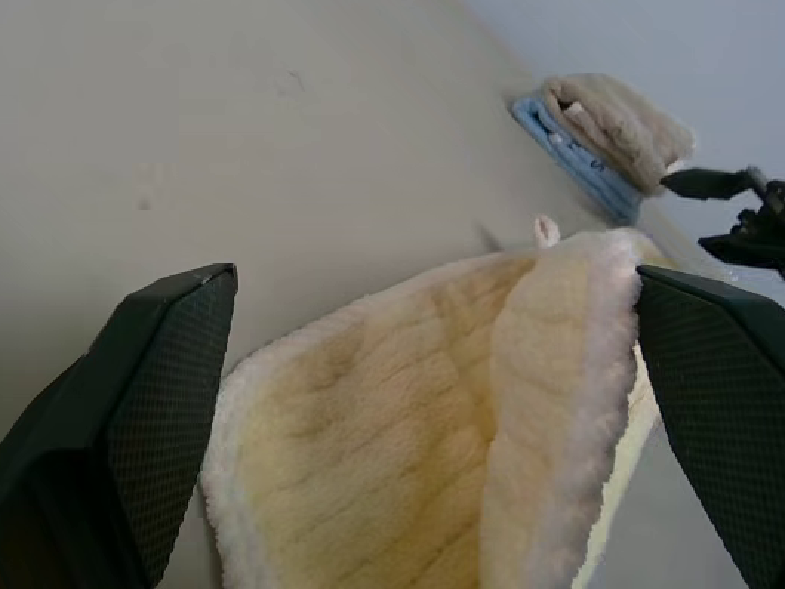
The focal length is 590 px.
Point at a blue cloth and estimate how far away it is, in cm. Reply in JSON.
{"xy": [600, 181], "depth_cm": 53.9}
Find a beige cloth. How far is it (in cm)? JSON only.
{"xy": [621, 126], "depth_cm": 51.3}
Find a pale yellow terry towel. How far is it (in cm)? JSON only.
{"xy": [443, 437], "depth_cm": 17.1}
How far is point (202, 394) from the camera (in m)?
0.09
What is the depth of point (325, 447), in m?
0.15
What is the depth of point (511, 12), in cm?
84.4
